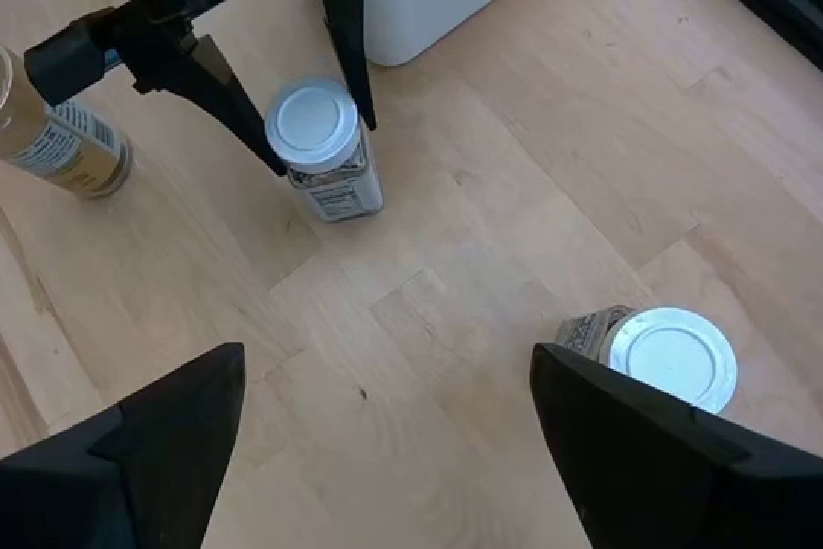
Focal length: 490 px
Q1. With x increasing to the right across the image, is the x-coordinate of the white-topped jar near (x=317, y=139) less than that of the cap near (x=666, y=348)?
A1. yes

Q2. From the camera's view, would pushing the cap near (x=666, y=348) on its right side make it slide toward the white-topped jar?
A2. yes

